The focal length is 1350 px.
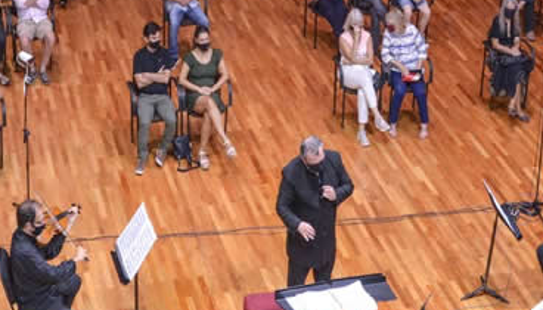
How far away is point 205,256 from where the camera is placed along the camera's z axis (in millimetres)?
8680

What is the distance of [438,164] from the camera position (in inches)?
392

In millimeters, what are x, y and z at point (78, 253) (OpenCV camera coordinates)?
(-1070, 546, 7462)

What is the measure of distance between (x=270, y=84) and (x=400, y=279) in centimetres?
309

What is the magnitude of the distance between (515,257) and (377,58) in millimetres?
2532

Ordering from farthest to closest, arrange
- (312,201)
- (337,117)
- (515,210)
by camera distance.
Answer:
(337,117) > (515,210) > (312,201)

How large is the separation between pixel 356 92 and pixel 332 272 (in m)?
2.56

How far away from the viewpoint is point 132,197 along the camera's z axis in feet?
30.8

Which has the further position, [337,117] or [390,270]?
[337,117]

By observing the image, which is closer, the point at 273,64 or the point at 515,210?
the point at 515,210

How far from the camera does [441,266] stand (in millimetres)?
8668

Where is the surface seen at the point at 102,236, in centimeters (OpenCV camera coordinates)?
(-111, 54, 886)

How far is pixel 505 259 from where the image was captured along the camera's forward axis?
28.9 feet

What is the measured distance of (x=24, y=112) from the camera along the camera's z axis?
32.7ft

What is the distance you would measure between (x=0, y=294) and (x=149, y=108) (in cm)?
208

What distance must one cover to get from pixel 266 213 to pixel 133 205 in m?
0.92

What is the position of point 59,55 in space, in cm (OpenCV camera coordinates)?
(-183, -86, 1159)

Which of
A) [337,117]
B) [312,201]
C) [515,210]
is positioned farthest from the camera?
[337,117]

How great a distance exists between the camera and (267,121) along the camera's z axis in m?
10.5

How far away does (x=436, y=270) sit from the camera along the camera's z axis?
8.62 meters

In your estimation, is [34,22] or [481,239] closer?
[481,239]

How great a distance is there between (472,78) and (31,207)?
17.3ft

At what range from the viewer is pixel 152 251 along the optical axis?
343 inches
